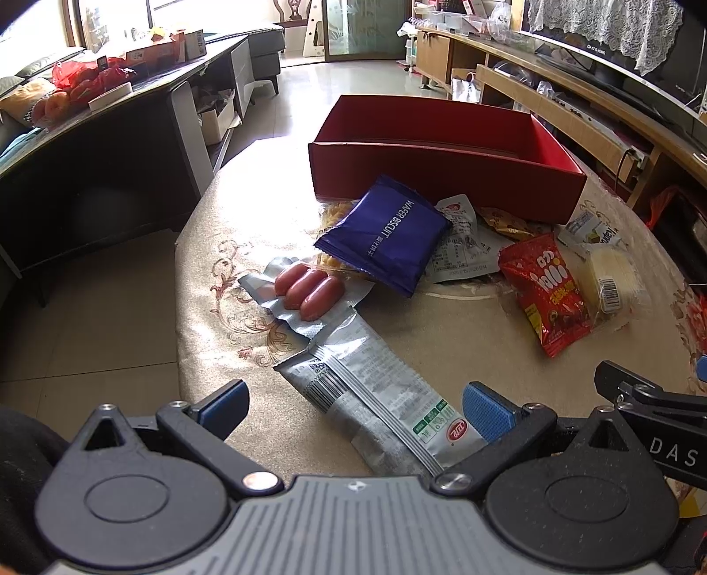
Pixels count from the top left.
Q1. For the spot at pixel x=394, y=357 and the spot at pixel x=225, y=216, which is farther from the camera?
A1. the spot at pixel x=225, y=216

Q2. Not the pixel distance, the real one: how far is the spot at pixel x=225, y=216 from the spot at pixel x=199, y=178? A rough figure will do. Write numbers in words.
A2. eleven inches

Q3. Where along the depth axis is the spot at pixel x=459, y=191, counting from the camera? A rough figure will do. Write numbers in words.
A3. twelve inches

